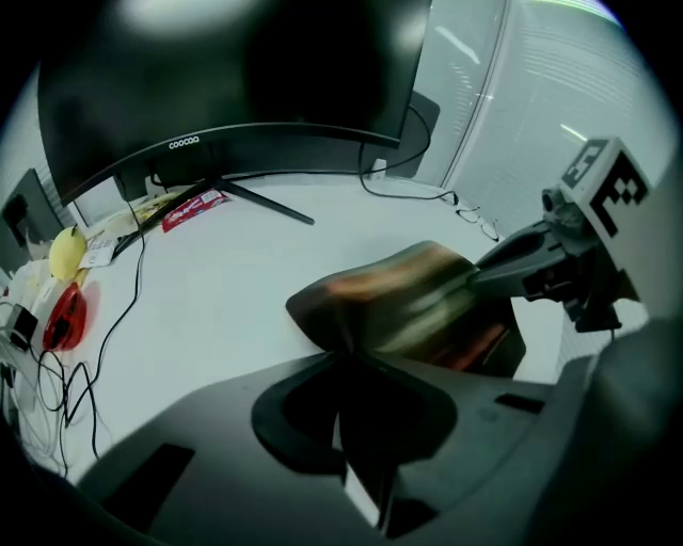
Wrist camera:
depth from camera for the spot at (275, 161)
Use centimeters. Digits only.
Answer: 29.9
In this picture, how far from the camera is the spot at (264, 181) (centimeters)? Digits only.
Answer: 29.5
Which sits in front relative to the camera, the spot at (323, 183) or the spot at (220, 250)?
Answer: spot at (220, 250)
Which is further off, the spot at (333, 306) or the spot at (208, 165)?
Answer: spot at (208, 165)
